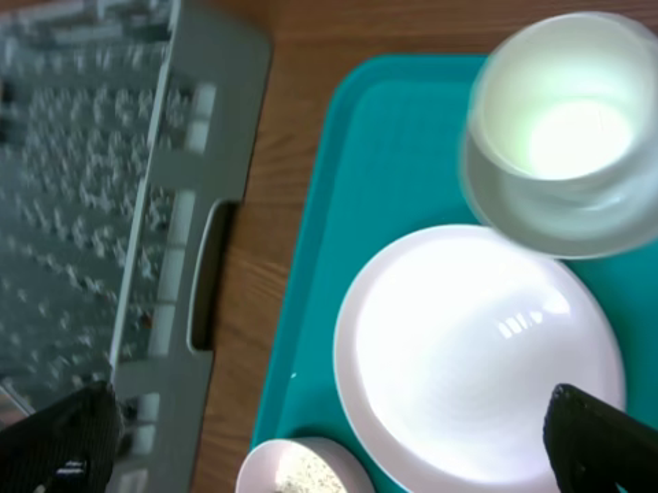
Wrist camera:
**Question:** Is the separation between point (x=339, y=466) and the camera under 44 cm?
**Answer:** Yes.

